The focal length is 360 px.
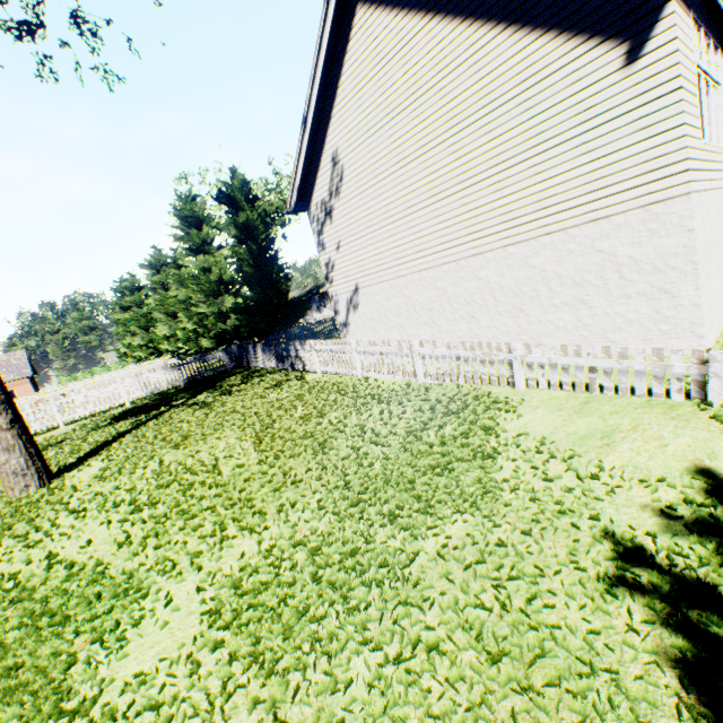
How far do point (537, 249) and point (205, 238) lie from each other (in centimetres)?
2704

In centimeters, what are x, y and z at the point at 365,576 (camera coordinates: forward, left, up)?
(323, -4, -192)

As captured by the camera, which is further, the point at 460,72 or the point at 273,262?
the point at 273,262

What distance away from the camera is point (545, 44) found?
6.40m

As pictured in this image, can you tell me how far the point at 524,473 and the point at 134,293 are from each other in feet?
169

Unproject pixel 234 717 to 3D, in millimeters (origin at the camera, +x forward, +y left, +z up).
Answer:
(2406, 846, -2372)

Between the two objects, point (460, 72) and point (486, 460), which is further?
point (460, 72)

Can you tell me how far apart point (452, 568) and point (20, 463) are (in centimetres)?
955

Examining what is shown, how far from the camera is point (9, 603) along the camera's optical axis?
415 centimetres

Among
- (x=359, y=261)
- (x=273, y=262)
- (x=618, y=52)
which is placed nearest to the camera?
(x=618, y=52)

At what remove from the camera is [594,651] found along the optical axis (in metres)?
2.34

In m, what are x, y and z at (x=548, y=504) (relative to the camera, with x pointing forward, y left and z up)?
(3.70, -1.91, -1.46)

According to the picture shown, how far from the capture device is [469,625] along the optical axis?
260 centimetres

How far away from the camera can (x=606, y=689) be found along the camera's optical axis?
2139mm

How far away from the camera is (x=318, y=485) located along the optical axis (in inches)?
200

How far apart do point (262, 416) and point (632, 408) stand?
24.7 feet

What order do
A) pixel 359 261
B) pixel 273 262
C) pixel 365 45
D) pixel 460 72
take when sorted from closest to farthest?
pixel 460 72, pixel 365 45, pixel 359 261, pixel 273 262

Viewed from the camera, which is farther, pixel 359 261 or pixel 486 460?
pixel 359 261

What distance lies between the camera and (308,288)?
66688 millimetres

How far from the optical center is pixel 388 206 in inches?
401

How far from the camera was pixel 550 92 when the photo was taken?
6551 millimetres

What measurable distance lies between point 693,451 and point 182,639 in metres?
5.32

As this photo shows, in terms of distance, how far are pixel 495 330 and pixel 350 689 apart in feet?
25.7
